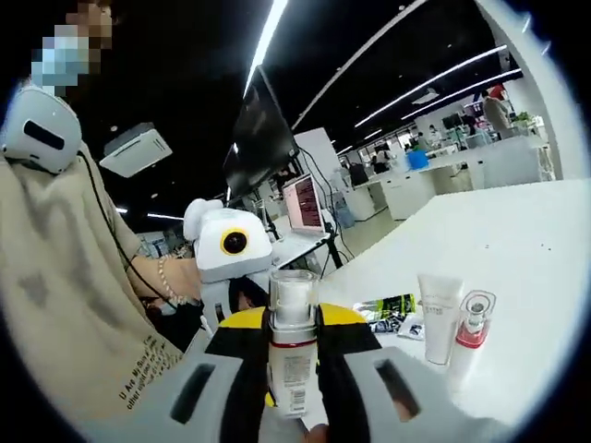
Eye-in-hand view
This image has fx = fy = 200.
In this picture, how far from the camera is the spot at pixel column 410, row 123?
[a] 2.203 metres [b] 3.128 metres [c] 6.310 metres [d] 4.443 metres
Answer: d
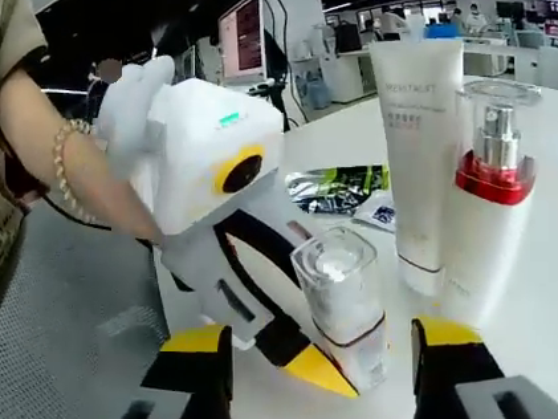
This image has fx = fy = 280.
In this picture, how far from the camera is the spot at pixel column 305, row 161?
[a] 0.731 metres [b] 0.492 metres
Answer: b
